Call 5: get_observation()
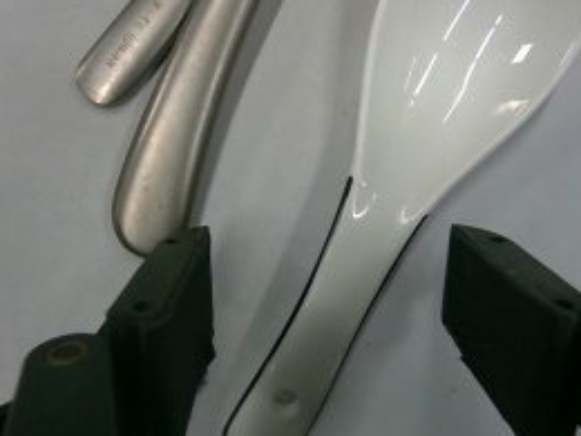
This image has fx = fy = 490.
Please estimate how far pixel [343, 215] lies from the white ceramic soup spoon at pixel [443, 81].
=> approximately 3.8 cm
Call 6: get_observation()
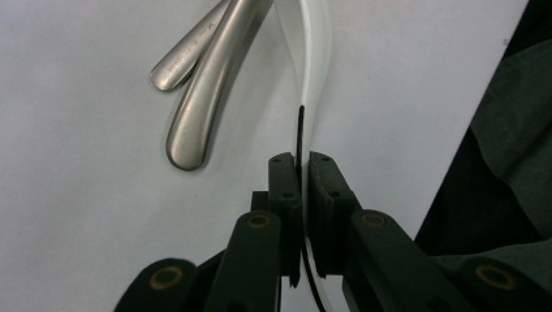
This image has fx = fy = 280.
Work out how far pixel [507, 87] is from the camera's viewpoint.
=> approximately 20.9 cm
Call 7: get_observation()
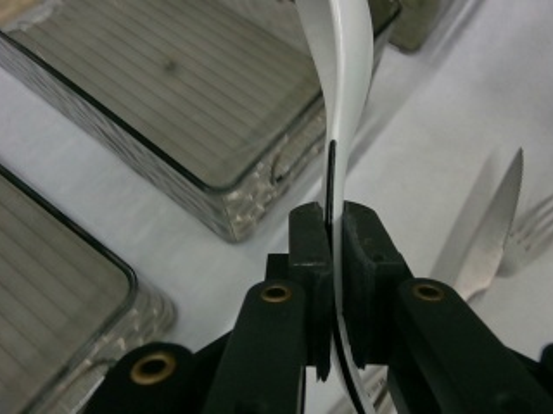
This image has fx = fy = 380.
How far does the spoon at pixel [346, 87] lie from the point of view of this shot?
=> approximately 8.0 cm
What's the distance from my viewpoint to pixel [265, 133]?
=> approximately 25.8 cm
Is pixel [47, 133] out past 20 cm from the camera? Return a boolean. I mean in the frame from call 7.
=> true
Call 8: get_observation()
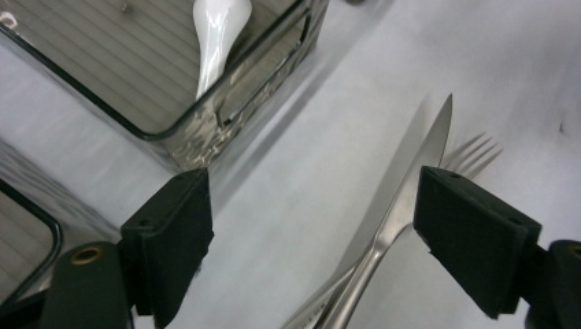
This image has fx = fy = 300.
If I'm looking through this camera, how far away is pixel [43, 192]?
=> approximately 17.7 cm
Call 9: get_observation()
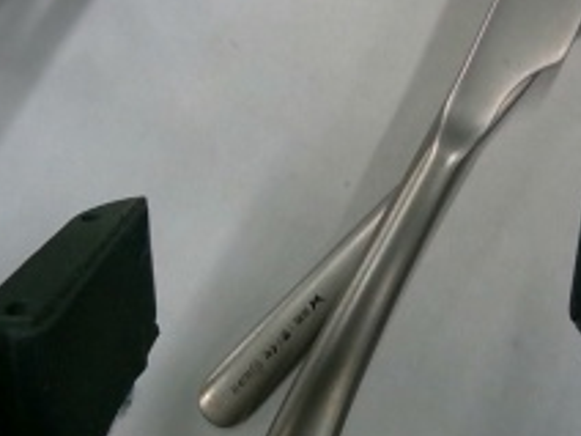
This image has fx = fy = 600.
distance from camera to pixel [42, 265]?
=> approximately 7.7 cm
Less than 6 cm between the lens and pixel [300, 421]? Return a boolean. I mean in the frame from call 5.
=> false
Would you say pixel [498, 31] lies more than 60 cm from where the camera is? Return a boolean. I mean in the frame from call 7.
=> false
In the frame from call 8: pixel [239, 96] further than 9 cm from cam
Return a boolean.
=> true
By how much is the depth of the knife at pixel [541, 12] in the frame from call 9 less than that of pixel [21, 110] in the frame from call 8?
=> 4.9 cm
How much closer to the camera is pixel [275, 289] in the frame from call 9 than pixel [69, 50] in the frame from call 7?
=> 14.2 cm
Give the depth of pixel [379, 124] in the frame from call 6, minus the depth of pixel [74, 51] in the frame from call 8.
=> -6.7 cm
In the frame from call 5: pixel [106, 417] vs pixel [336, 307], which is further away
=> pixel [336, 307]
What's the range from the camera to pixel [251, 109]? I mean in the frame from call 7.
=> approximately 26.6 cm
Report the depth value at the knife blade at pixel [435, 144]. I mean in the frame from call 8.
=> approximately 21.9 cm
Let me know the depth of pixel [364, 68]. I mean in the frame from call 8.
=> approximately 23.6 cm
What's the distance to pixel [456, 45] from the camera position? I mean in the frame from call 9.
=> approximately 14.7 cm
